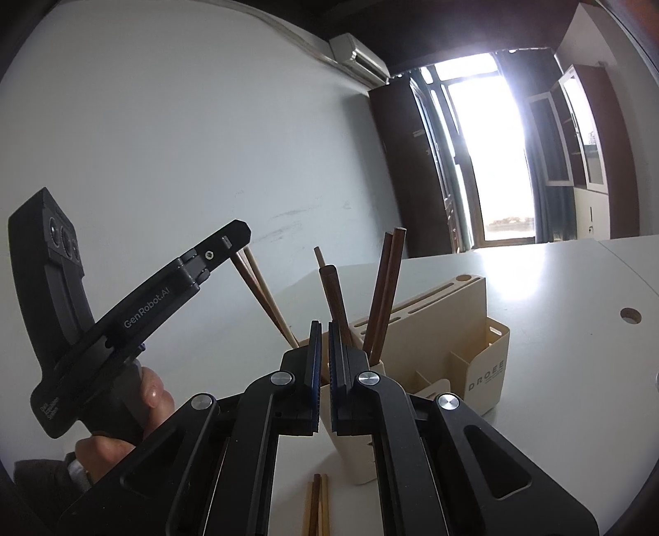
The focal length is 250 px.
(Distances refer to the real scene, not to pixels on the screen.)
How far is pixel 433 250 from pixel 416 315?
226.7 cm

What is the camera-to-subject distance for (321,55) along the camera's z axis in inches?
55.82

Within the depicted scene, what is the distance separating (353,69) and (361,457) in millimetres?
2488

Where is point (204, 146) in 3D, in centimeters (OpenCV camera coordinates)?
(-46.9, -46.1, 78.9)

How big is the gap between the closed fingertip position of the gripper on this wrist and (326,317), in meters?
0.538

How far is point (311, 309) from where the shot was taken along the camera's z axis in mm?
740

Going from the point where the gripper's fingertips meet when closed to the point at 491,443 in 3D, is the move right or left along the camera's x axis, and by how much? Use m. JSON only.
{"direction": "right", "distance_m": 0.042}

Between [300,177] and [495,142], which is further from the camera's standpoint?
[495,142]

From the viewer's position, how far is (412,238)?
2356 millimetres

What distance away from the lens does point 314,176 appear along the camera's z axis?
131.2 centimetres

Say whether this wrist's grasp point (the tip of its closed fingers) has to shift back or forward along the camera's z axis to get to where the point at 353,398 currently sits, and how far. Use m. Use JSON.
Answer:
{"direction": "back", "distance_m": 0.055}

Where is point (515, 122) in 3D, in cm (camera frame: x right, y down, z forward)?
(226.4, -179.1, 205.0)

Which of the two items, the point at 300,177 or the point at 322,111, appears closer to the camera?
the point at 300,177

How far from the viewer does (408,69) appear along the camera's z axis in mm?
2261

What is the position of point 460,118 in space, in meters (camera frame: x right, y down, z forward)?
(1.666, -1.910, 2.478)

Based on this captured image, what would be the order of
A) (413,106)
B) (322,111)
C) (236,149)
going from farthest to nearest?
(413,106), (322,111), (236,149)

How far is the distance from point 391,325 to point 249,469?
196 millimetres

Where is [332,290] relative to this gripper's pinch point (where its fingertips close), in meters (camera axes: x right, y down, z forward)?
(0.001, -0.024, 0.027)

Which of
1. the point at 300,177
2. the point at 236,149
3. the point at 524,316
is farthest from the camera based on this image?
the point at 300,177

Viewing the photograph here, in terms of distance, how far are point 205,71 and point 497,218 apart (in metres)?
3.371

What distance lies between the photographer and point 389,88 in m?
1.863

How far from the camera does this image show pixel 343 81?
169.8 cm

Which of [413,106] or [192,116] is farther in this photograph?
[413,106]

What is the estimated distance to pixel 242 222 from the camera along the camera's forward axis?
166 mm

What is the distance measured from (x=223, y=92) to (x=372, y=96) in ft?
5.540

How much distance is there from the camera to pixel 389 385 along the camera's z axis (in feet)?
0.244

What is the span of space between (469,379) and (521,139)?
3.268 metres
